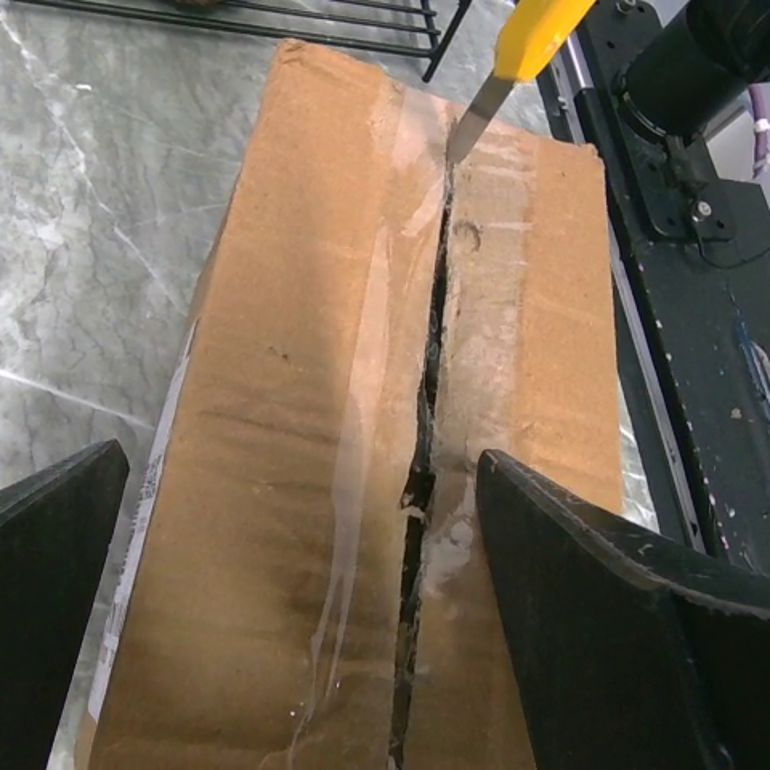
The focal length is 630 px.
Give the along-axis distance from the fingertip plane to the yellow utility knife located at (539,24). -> 2.9 in or so.
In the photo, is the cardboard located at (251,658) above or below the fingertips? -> The cardboard located at (251,658) appears below the fingertips in the photo.
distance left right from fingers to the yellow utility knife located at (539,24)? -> Estimate: 2.1 in to the right.
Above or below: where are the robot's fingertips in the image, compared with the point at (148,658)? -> The robot's fingertips appear above the point at (148,658) in the image.
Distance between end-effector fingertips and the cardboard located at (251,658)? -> That's about 1.8 in.
